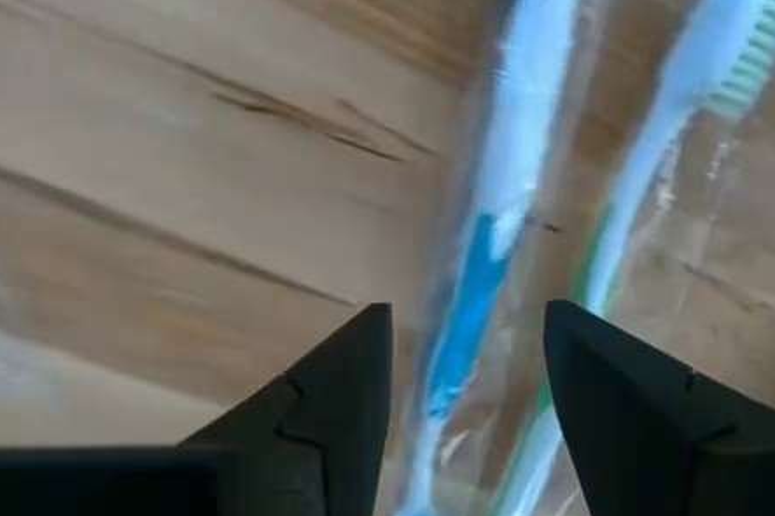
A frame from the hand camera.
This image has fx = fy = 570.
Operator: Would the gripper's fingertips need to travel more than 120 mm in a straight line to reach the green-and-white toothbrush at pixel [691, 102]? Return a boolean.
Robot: false
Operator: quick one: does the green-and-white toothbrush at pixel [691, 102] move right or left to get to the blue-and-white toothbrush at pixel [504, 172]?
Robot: left
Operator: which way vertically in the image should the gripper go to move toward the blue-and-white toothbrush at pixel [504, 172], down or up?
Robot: up
